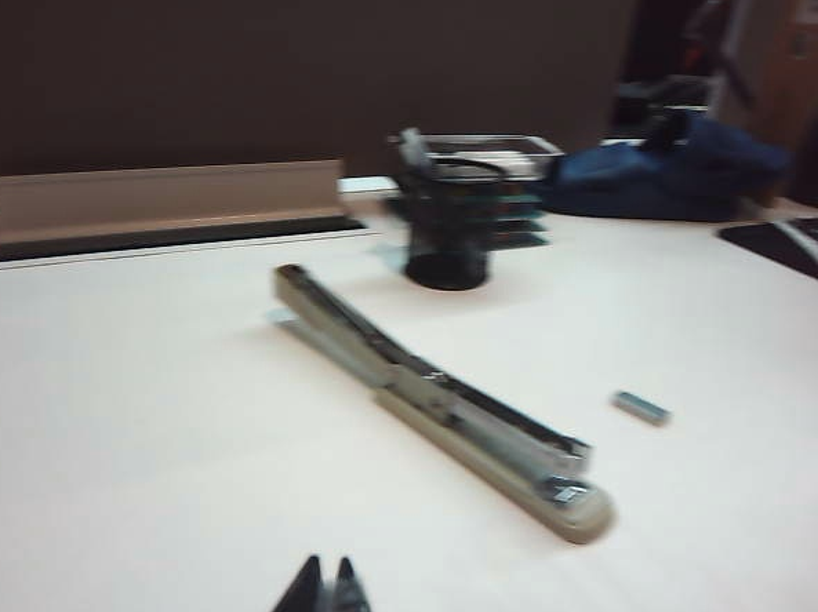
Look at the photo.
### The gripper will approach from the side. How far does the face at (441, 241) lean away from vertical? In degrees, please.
4 degrees.

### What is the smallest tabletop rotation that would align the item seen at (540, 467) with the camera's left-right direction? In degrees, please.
46 degrees.

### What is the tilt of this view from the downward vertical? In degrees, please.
63 degrees.

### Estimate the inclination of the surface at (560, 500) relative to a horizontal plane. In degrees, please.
4 degrees.

